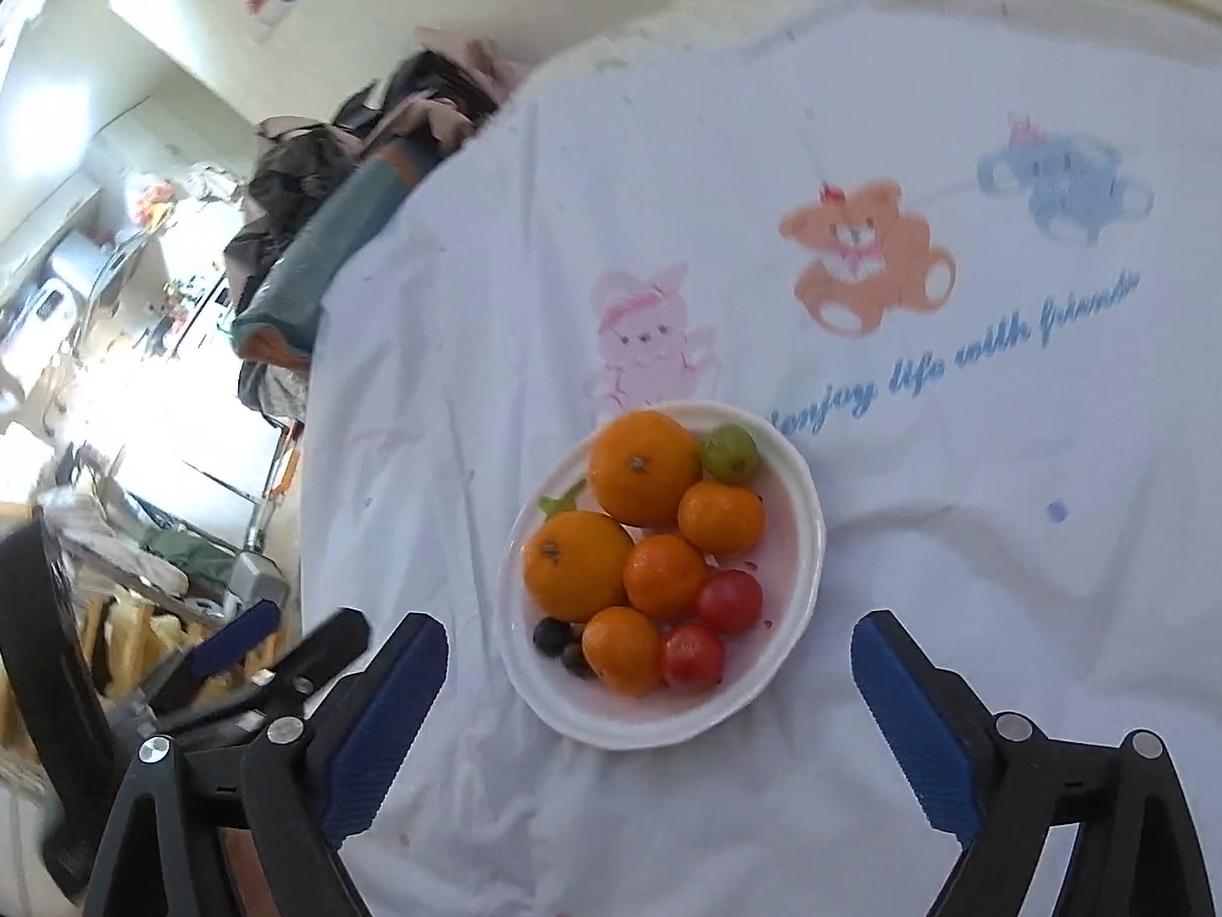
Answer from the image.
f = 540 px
1. Width across the green grape near (728, 451), please.
3.1 centimetres
2. Any idea how far the white cartoon-bear bedsheet near (1060, 588) is from the green grape near (728, 451)?
17.4 centimetres
3. The green grape near (728, 451) is how far from the camera?
26.9 centimetres
